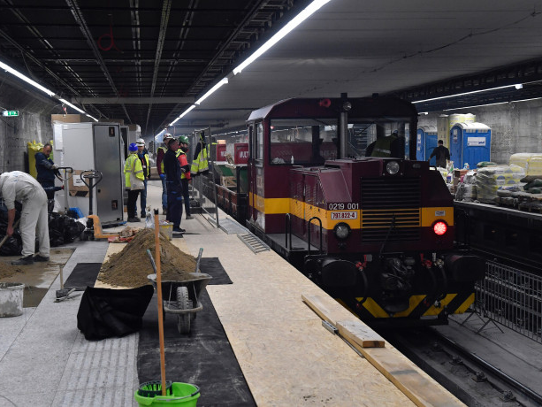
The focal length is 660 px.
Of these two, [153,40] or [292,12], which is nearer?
[292,12]

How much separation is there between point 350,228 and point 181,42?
6286 mm

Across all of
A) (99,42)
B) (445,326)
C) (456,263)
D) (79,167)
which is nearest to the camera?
(456,263)

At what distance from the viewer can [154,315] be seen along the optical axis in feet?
21.9

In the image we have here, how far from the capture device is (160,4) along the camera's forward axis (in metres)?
9.51

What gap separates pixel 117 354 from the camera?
5.50 meters

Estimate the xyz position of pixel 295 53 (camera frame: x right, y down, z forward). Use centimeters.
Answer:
(60, -364, 1595)

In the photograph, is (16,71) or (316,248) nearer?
(316,248)

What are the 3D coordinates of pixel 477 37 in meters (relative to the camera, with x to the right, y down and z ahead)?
(4.46, -3.59, 14.24)

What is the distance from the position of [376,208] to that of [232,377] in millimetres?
3880

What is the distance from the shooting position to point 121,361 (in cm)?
531

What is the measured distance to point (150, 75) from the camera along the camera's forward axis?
17.5 m

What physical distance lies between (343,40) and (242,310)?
897cm

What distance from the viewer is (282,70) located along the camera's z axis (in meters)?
19.2

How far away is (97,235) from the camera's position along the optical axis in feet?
40.7

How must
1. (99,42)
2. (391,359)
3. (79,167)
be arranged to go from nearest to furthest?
1. (391,359)
2. (99,42)
3. (79,167)

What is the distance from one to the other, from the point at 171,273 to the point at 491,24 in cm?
922

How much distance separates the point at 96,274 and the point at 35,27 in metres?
4.71

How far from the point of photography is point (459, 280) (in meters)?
7.87

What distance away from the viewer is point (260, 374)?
194 inches

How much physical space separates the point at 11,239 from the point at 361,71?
12.2 metres

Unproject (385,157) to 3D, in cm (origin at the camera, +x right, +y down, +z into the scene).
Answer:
(168, -69, 971)

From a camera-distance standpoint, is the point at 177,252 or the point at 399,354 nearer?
the point at 399,354
